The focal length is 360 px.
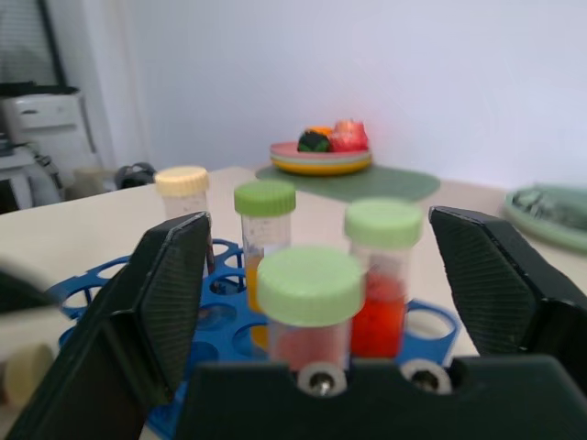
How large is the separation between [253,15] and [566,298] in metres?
0.902

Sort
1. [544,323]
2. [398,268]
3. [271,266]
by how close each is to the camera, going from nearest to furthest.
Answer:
[544,323], [271,266], [398,268]

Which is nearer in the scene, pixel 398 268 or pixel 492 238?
pixel 492 238

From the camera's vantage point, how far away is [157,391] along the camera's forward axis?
0.069 metres

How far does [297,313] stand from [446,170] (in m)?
0.595

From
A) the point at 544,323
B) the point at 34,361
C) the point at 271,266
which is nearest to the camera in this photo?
the point at 544,323

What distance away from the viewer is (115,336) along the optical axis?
0.061 m

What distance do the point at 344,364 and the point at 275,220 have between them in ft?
0.293

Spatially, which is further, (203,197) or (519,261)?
(203,197)

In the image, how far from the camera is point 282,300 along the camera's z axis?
111 mm

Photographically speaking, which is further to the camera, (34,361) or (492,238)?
(34,361)

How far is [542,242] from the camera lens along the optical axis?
0.398 m

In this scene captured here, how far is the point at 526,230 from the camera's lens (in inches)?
16.67

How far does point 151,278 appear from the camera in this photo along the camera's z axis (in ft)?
0.221

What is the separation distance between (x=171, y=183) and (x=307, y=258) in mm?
137

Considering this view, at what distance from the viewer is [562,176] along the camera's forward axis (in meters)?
0.511

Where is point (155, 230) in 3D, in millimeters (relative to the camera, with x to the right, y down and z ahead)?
(-30, 3, 81)

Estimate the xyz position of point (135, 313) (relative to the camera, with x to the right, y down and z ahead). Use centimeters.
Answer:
(-2.6, 1.6, 6.1)

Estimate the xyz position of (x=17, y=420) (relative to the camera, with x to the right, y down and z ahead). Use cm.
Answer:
(-3.7, 2.8, 5.0)

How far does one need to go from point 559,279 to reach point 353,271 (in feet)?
0.196

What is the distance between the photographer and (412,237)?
15.4cm

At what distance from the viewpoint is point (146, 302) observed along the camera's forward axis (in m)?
0.064

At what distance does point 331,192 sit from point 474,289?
519mm
